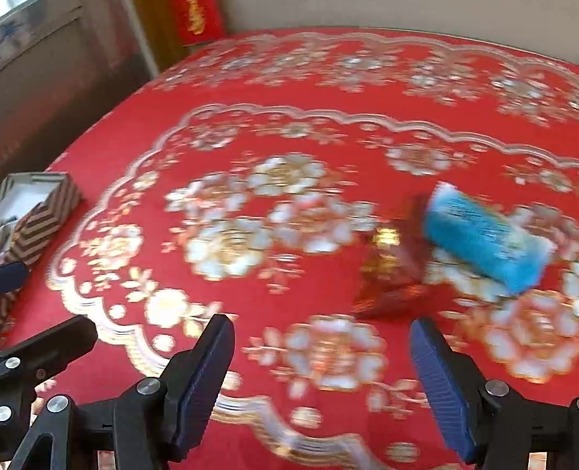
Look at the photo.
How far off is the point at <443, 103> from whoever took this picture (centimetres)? Maybe 29.3 centimetres.
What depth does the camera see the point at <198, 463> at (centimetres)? Close to 13.7 centimetres.
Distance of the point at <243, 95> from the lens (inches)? About 15.0 inches.
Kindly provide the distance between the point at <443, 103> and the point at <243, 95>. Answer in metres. ~0.233 metres
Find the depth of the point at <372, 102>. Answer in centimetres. Close to 31.4 centimetres.
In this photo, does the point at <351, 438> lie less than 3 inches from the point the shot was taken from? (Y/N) N.
